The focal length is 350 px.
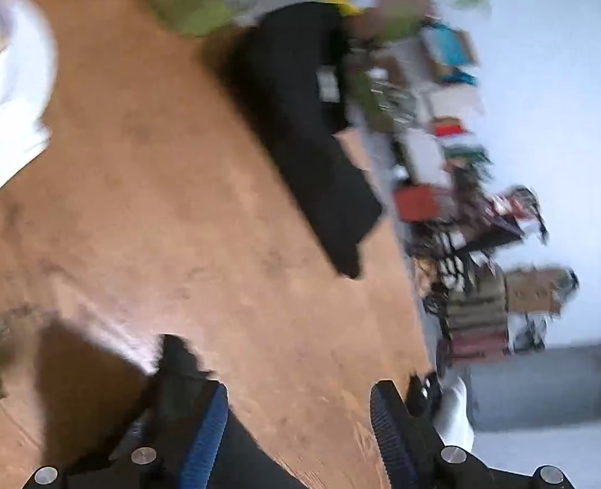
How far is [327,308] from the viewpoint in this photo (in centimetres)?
42.5

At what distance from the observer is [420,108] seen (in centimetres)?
223.4

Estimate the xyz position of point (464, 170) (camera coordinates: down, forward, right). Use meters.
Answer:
(-0.598, 2.396, 1.237)

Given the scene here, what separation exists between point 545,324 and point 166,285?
3.39m

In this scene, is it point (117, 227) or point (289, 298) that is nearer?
point (117, 227)

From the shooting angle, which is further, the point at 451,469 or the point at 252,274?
the point at 252,274

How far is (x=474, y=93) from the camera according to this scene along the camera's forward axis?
203.8 centimetres

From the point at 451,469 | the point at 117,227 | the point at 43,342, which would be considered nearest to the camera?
the point at 451,469

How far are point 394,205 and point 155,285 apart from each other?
7.279ft

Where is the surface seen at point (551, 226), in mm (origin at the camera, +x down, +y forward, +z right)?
(-242, 2423, 2165)

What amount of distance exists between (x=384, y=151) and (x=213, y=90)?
2159 millimetres

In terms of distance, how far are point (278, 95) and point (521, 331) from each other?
323.0 centimetres

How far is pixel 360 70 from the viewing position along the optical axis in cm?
199.9

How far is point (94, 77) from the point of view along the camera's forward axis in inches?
7.90

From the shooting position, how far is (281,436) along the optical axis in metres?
0.30

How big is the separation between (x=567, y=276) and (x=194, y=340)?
3.36 metres

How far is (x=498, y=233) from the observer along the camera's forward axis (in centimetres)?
200.9

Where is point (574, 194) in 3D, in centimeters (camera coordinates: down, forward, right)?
(-52.1, 221.0, 227.9)

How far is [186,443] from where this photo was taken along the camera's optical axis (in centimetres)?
7.3

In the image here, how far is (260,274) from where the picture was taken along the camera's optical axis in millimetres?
325

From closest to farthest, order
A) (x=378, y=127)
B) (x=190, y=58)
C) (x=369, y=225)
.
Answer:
(x=190, y=58) → (x=369, y=225) → (x=378, y=127)

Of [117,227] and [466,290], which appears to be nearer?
[117,227]

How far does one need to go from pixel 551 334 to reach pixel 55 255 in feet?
12.90
